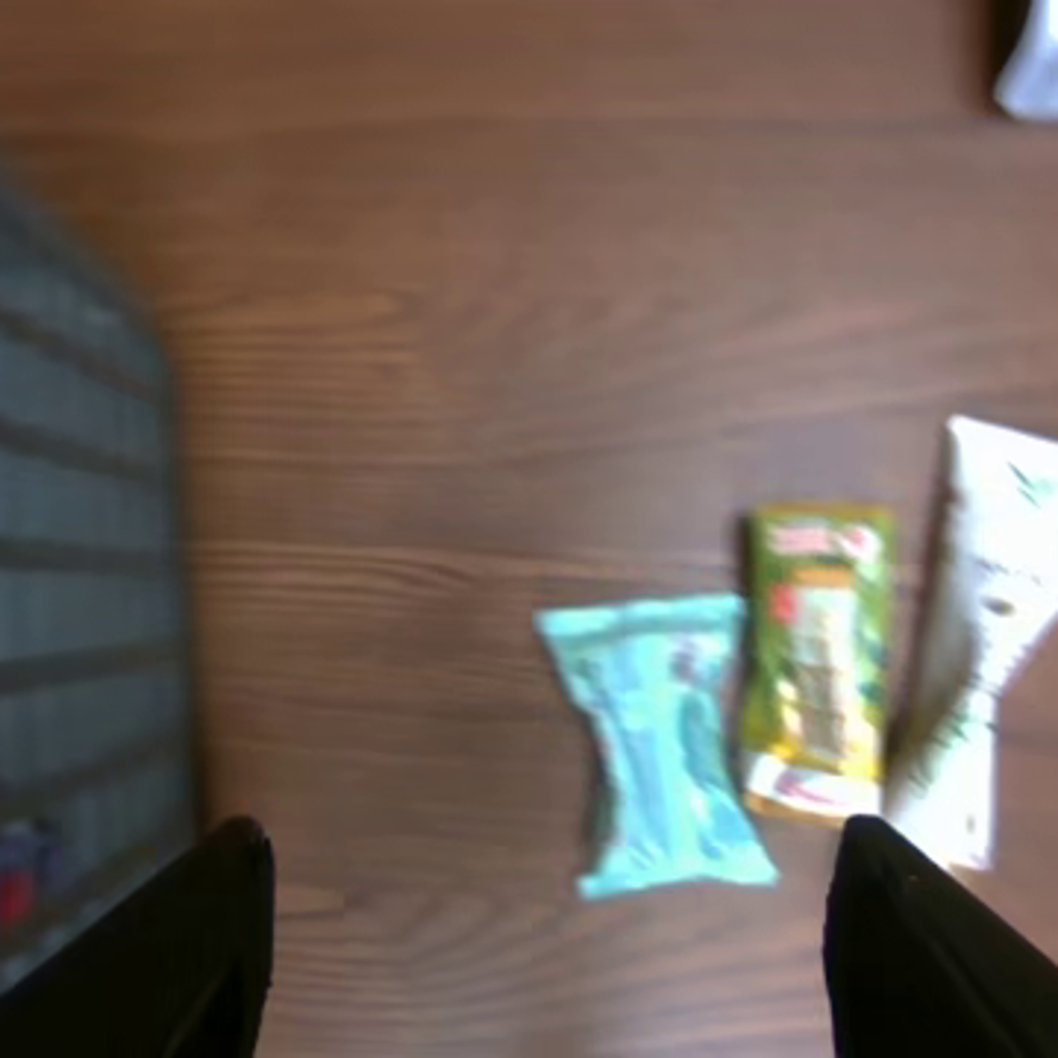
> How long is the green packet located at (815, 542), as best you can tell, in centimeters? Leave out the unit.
12.7
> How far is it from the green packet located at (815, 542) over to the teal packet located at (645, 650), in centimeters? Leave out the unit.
8.7
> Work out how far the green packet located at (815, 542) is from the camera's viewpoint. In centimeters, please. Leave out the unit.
39.4
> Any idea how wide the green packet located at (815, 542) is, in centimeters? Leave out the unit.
5.3
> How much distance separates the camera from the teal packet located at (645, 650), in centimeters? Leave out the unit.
41.9
